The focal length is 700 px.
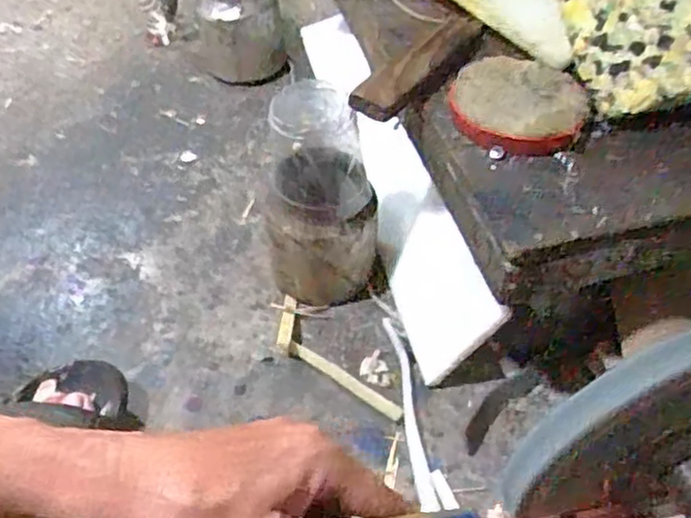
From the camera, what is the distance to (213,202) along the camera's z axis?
0.765 meters

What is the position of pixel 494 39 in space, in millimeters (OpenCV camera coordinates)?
(132, -195, 617)

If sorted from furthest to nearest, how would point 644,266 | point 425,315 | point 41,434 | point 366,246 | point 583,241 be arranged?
point 425,315, point 366,246, point 644,266, point 583,241, point 41,434

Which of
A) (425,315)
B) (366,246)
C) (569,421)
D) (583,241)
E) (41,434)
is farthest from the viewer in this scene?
(425,315)

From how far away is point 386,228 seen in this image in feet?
2.284

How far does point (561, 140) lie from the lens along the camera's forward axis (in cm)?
51.9

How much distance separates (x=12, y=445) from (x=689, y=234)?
1.468 feet

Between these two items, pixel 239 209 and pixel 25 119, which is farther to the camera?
pixel 25 119

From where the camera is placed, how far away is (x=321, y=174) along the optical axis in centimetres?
58.2

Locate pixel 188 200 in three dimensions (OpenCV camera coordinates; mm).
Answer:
(-170, -64, 764)

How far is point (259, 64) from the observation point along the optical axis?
0.879 metres

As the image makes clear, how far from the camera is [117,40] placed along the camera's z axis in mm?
987

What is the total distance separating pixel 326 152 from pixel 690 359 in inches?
13.70

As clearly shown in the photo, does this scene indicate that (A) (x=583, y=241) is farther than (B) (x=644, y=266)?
No

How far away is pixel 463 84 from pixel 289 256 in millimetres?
208

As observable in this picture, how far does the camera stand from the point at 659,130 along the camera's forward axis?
1.706 feet

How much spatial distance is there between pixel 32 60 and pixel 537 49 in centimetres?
69.9

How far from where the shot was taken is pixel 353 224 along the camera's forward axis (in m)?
0.597

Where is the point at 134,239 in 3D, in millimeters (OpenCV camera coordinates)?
(-215, -20, 722)

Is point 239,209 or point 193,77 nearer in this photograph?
point 239,209

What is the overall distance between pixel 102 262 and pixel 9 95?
0.338 m

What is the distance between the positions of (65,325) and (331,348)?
0.250 meters

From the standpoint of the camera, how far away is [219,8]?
2.784 ft
